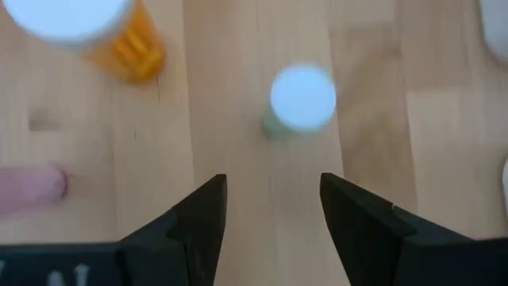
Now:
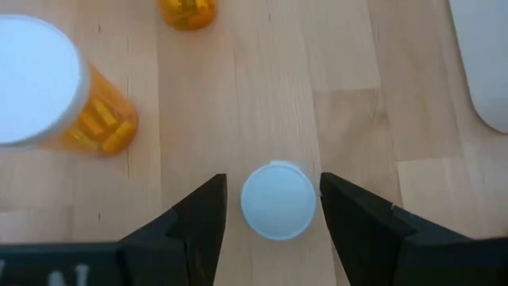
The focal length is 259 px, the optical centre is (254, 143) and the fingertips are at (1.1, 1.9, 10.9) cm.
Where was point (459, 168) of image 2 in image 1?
[465, 100]
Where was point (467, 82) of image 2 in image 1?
[481, 12]
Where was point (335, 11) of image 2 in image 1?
out of view
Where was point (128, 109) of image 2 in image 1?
[157, 38]
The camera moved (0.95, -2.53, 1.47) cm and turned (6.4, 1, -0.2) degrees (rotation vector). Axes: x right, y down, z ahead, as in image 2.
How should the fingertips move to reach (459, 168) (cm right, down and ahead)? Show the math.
In image 1: (465, 100)
Lens distortion: small
With the camera's turn undone = (465, 100) rotated by (-6.4, -1, 0.2) degrees = (455, 130)
Parallax in y = 130 − 168 = -38 px
Pixels from centre = 130 − 143 = -13 px
Depth = (focal length × move down − pixels from centre × move ahead) ÷ parallax = (259 × (-2.53) − (-13) × 1.47) ÷ (-38) = (-655.27 − (-19.11)) ÷ (-38) = -636.16 ÷ (-38) = 16.7 cm
Right of the camera ≈ 13.4 cm
Down from the camera ≈ 1.7 cm
From the fingertips = (right, down, depth) − fingertips = (13.4, 1.7, 16.7) − (1.1, 1.9, 10.9) = (12.3, -0.2, 5.8) cm
Between the fingers? no
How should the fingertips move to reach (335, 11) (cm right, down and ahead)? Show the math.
In image 1: out of view, so can't triangulate
Depth by eye ≈ 18.2 cm
Right of the camera ≈ 5.8 cm
Down from the camera ≈ -9.4 cm
From the fingertips = (right, down, depth) − fingertips = (5.8, -9.4, 18.2) − (1.1, 1.9, 10.9) = (4.7, -11.3, 7.3) cm
Between the fingers? no
